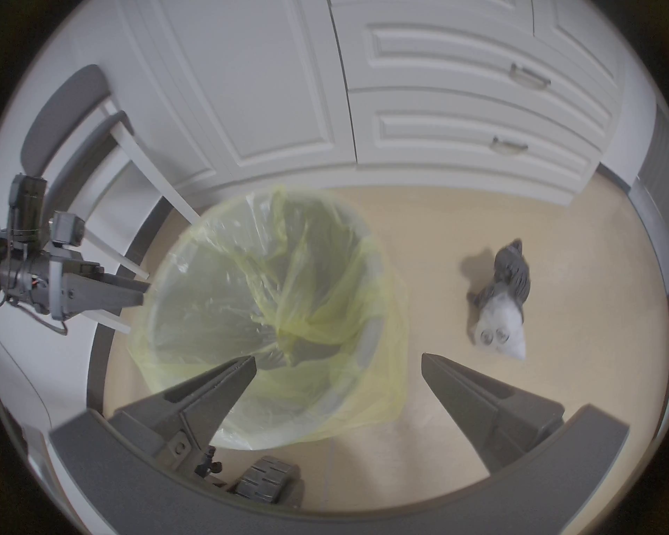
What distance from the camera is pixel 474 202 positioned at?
41.4cm

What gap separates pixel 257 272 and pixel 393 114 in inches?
16.41

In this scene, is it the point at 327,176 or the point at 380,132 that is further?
the point at 327,176

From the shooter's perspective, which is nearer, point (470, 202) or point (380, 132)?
point (380, 132)

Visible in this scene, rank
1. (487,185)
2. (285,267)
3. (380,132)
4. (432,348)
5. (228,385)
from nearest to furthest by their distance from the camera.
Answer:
(228,385), (285,267), (432,348), (380,132), (487,185)

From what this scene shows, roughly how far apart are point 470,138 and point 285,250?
487 mm

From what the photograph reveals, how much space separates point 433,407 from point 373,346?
28.0cm

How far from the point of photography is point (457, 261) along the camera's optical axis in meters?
0.349

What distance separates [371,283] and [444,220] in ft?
1.346

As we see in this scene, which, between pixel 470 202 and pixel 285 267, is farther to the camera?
pixel 470 202

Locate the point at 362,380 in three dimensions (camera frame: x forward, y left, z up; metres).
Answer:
(0.083, -0.015, -0.057)

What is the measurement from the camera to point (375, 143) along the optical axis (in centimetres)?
38.4

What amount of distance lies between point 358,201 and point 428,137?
0.801 ft

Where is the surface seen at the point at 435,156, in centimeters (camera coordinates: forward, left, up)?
(37.7, -25.5, 28.1)

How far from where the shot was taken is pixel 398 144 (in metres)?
0.374

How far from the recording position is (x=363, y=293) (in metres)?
0.110

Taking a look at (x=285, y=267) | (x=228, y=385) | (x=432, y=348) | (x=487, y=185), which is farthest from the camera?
(x=487, y=185)

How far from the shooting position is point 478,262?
1.103 ft

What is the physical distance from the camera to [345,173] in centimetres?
48.6

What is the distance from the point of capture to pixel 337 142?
1.298ft

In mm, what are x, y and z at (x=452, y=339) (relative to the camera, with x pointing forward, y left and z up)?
(281, -214, -130)

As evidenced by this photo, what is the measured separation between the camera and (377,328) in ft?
0.311

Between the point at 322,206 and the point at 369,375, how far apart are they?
13.2 centimetres
